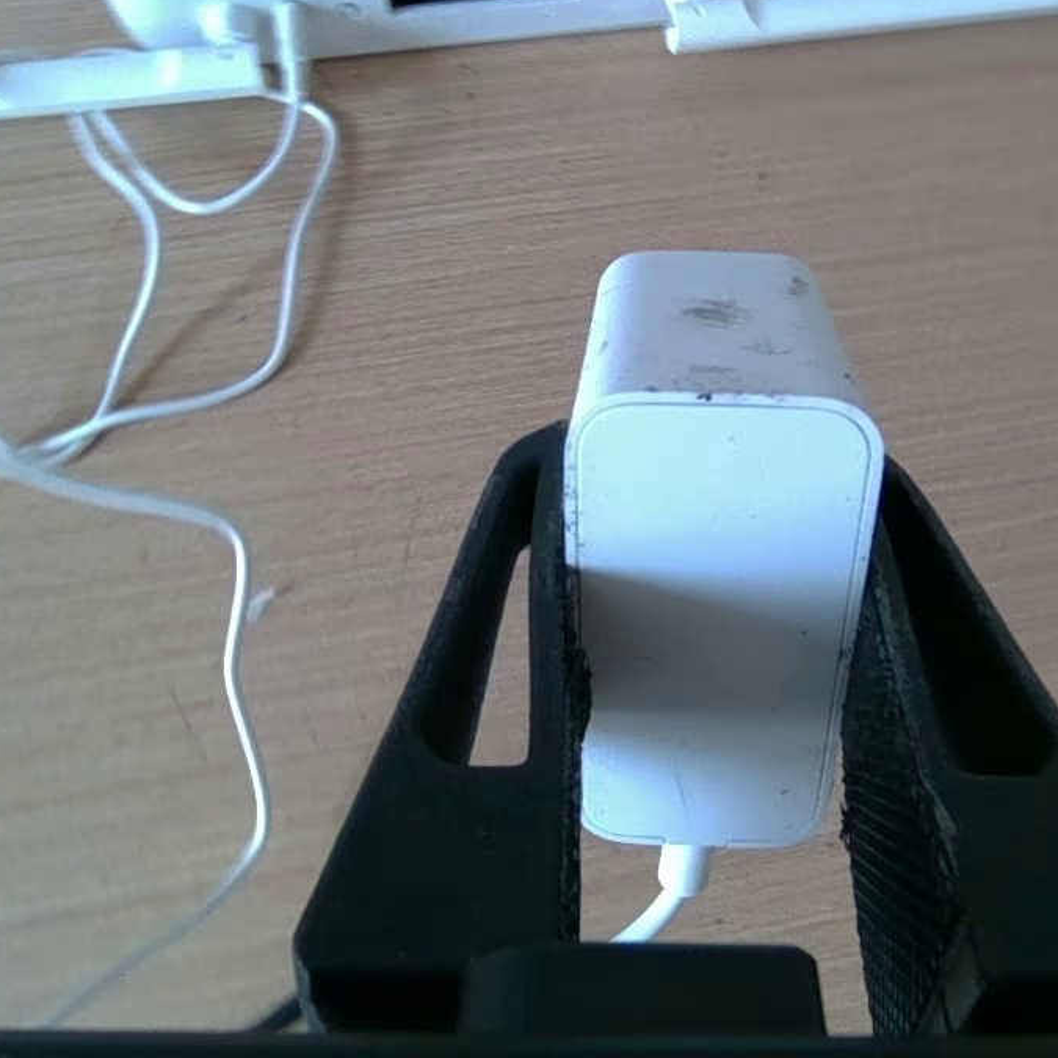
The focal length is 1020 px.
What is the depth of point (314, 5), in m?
0.29
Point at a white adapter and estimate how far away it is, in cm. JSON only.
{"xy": [723, 436], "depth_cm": 9.6}
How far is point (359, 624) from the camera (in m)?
0.26
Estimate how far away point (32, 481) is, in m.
0.27
